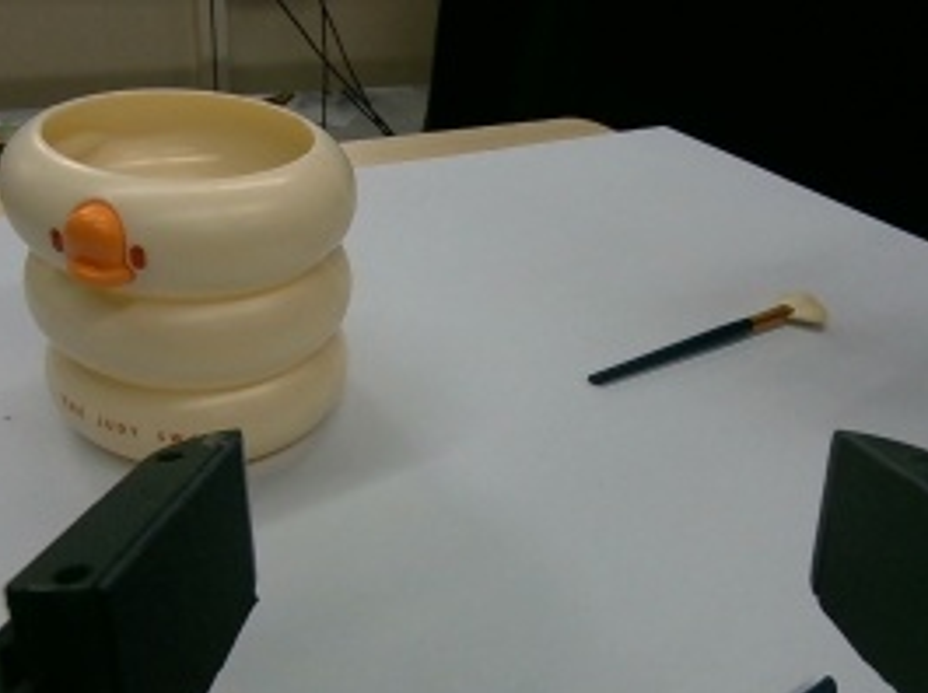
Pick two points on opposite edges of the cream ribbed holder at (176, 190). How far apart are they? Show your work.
True size ≈ 9.7 cm
Edges: (26, 273), (351, 273)
Size in pixels = 351 − 26 = 325 px
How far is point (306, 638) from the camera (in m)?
0.208
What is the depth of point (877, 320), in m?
0.425
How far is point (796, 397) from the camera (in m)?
0.347
